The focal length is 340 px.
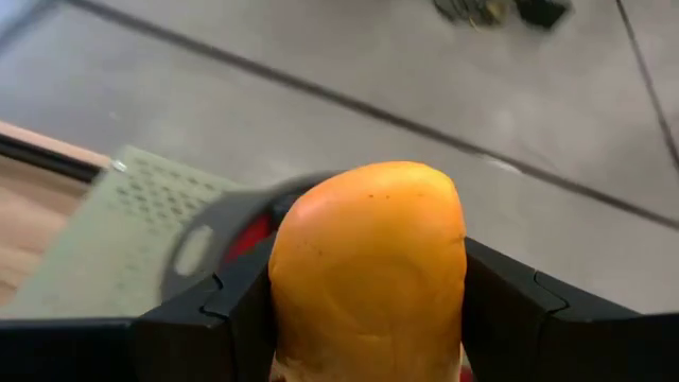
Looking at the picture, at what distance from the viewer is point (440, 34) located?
7.642 ft

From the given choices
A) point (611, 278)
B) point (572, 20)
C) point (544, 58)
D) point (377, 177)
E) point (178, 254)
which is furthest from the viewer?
point (572, 20)

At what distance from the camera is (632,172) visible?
6.956 ft

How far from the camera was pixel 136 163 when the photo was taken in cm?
31.0

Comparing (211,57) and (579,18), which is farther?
(579,18)

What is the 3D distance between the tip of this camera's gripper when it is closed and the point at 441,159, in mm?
1757

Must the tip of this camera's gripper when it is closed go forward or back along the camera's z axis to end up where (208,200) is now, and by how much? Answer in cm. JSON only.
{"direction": "forward", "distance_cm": 20.4}

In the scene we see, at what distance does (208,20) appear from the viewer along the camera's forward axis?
6.003 feet

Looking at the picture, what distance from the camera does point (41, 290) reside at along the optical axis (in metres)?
0.248

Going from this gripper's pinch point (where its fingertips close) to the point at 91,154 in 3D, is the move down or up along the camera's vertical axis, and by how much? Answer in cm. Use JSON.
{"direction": "up", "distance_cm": 6.1}

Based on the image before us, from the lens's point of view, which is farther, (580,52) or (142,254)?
(580,52)

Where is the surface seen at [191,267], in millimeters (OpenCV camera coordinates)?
(-89, 49, 209)

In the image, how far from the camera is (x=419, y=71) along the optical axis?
208.5cm

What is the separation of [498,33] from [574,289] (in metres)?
2.937

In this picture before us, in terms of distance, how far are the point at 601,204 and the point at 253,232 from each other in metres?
2.264

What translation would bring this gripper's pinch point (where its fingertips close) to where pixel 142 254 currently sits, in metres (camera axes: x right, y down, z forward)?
(-0.168, 0.035, 0.168)

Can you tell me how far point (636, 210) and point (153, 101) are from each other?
2611 millimetres

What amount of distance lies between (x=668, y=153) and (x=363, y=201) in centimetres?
316.7

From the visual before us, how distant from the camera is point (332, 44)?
6.585 ft

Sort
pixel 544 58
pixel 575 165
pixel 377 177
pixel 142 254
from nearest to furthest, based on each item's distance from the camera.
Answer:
pixel 377 177 < pixel 142 254 < pixel 575 165 < pixel 544 58

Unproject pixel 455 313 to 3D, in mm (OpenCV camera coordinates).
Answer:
(27, 29, 80)

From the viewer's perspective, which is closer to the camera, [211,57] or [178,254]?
[178,254]

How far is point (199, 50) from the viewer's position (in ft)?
5.648

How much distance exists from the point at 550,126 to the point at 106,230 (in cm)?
243.9

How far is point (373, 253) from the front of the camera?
7.4cm

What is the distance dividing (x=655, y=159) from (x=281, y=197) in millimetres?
2920

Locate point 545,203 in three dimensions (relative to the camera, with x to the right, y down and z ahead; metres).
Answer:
(1.094, 0.080, 1.809)
